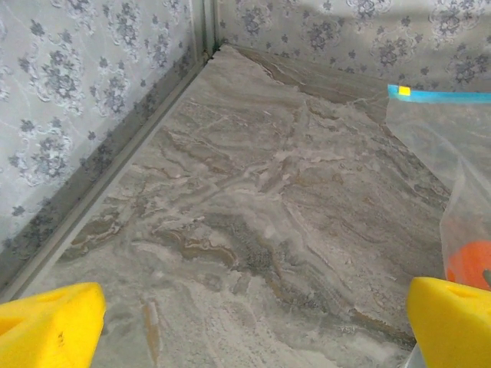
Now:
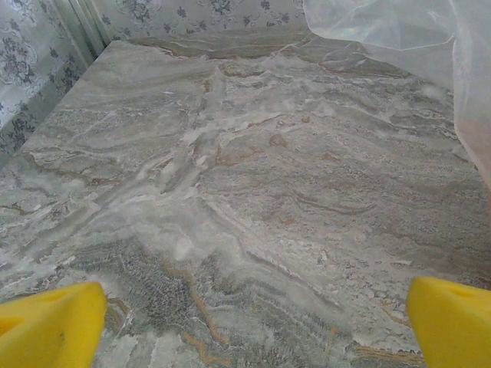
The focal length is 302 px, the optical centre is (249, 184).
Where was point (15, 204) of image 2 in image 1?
[163, 169]
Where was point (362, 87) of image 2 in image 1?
[403, 155]
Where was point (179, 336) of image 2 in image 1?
[264, 279]
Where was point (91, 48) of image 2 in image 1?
[205, 43]
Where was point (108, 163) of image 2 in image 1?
[224, 158]
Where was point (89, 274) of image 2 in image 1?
[213, 230]
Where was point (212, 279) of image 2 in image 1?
[284, 254]
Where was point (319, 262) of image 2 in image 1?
[346, 263]
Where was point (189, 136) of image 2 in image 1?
[279, 155]
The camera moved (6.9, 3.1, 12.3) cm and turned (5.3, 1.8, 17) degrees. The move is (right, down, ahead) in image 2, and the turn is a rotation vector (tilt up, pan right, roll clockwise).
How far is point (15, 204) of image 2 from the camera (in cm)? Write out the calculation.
Same point in image 1: (163, 169)
Lens distortion: small
With the camera's turn undone = (163, 169) rotated by (-5.3, -1.8, -17) degrees = (156, 224)
Shift in x = 156 − 15 = 141 px
Pixels from centre = 156 − 249 = -93 px
Depth = (focal length × move right − pixels from centre × move ahead) ÷ shift = (302 × 6.9 − (-93) × 12.3) ÷ 141 = (2083.8 − (-1143.9)) ÷ 141 = 3227.7 ÷ 141 = 22.9 cm
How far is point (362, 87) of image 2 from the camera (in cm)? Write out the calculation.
Same point in image 1: (403, 155)
Lens distortion: small
With the camera's turn undone = (403, 155) rotated by (-5.3, -1.8, -17) degrees = (379, 142)
Shift in y = 142 − 87 = 55 px
Pixels from centre = 142 − 184 = -42 px
Depth = (focal length × move down − pixels from centre × move ahead) ÷ shift = (302 × 3.1 − (-42) × 12.3) ÷ 55 = (936.2 − (-516.6)) ÷ 55 = 1452.8 ÷ 55 = 26.4 cm
